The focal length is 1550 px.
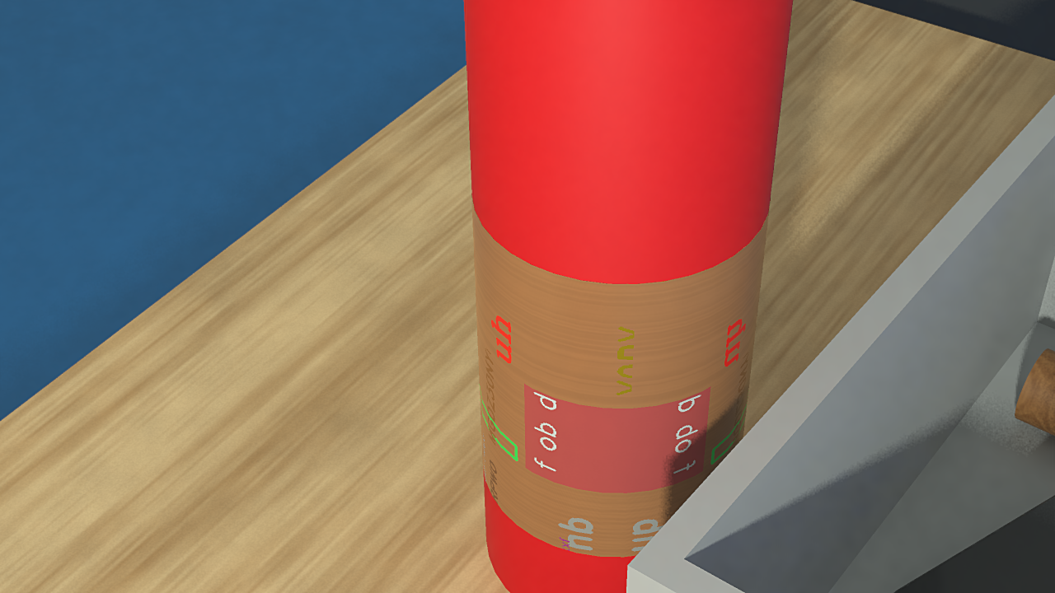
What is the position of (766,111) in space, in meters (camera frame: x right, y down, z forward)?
(0.064, -0.049, 0.411)

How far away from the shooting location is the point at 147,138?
191.8cm

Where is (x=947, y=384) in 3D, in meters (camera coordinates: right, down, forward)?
(0.150, 0.031, 0.554)

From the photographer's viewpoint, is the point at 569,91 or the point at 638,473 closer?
the point at 569,91

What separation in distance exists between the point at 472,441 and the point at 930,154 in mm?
283

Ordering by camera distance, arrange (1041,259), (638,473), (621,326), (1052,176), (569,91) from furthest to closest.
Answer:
(1041,259), (1052,176), (638,473), (621,326), (569,91)

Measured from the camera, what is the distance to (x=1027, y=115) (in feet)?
2.492

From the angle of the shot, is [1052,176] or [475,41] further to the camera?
[1052,176]

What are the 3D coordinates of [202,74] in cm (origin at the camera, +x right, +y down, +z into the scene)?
(-42.6, -29.1, 202.9)

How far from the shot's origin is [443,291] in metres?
0.662

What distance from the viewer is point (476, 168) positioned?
0.436 meters

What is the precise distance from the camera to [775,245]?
68.4 cm

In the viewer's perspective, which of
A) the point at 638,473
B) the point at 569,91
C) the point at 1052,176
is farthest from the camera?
the point at 1052,176

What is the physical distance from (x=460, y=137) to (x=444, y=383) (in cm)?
17.3

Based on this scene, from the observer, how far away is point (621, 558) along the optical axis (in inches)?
19.68

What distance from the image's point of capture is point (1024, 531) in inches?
20.16

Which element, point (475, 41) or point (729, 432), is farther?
point (729, 432)

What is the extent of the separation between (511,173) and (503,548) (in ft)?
0.536

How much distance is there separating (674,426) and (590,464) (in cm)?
2.9

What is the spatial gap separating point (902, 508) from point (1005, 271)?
0.094 meters

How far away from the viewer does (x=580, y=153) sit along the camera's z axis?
399 millimetres

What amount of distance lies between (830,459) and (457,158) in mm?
317

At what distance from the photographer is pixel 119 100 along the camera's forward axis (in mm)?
1985
